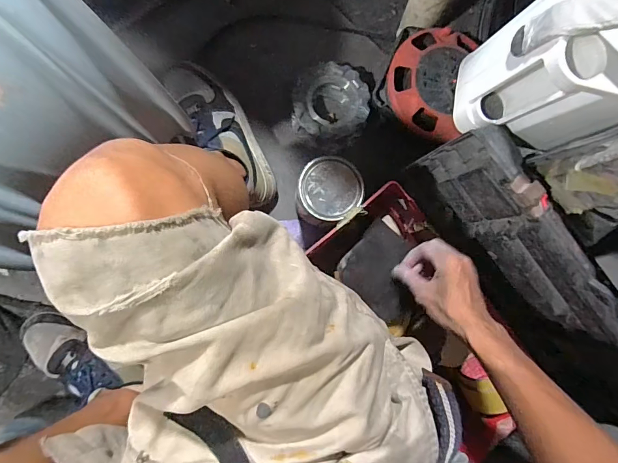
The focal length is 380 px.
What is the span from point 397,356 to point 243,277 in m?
0.185

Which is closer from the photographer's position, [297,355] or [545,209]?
[297,355]

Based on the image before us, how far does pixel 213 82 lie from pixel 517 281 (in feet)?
1.782

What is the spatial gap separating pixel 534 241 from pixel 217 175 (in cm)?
34.3

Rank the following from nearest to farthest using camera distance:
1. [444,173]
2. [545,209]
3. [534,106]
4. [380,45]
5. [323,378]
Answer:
[323,378]
[534,106]
[545,209]
[444,173]
[380,45]

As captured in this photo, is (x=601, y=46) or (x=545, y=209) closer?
(x=601, y=46)

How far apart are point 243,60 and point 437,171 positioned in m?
0.403

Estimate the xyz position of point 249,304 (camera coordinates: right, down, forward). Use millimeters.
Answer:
(-37, 46, 237)

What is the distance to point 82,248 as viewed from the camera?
19.3 centimetres

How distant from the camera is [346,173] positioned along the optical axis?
22.45 inches

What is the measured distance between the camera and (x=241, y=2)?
70.3 centimetres

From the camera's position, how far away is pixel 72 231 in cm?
19.1

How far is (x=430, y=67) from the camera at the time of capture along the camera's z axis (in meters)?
0.632

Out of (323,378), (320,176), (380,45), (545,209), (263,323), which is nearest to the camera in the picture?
(263,323)

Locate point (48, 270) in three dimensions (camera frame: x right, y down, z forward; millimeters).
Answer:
(-132, 20, 196)

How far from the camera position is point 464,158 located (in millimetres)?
430

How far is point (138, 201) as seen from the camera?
20.3 centimetres

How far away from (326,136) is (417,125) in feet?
0.518

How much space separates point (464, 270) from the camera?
18.07 inches

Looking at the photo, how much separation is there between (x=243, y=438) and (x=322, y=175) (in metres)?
0.370

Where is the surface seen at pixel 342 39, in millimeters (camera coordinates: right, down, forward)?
(63, -361, 702)

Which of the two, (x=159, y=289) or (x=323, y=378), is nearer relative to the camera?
(x=159, y=289)

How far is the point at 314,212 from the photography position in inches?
22.11
